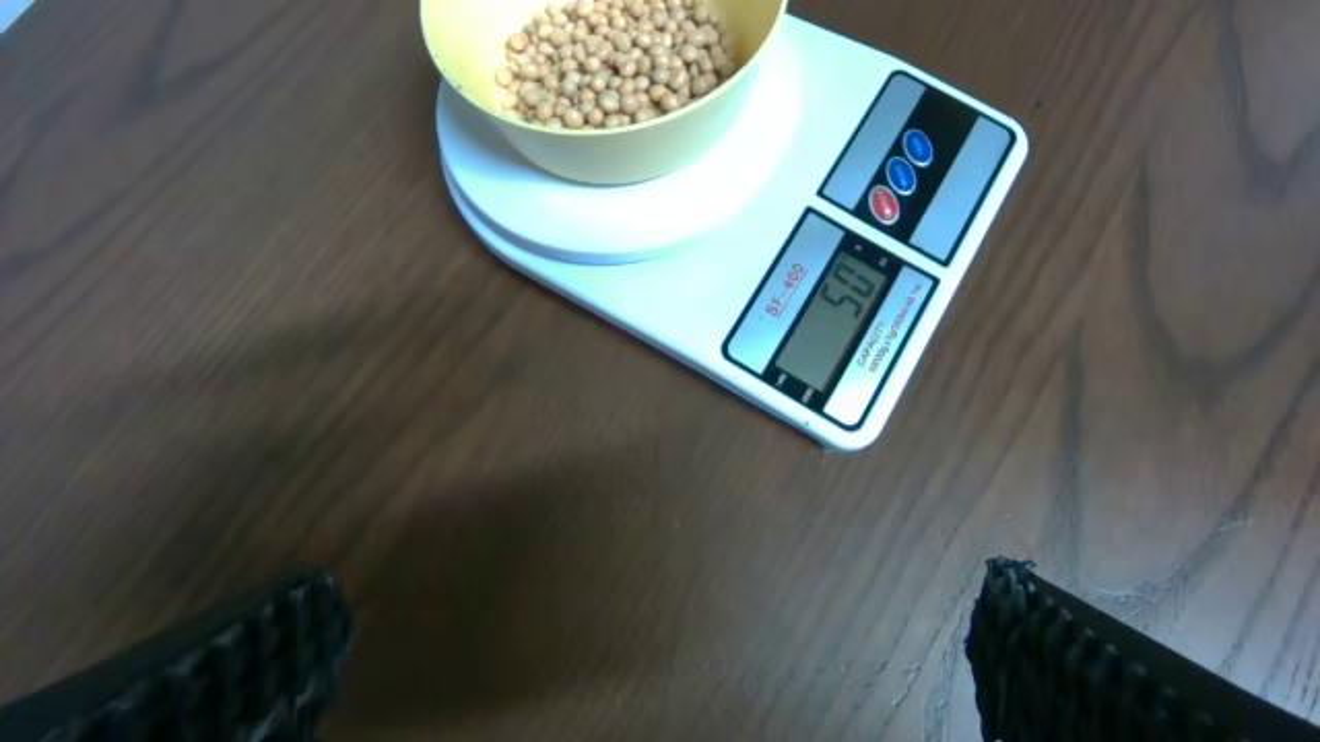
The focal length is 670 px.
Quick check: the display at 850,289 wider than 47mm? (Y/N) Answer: N.
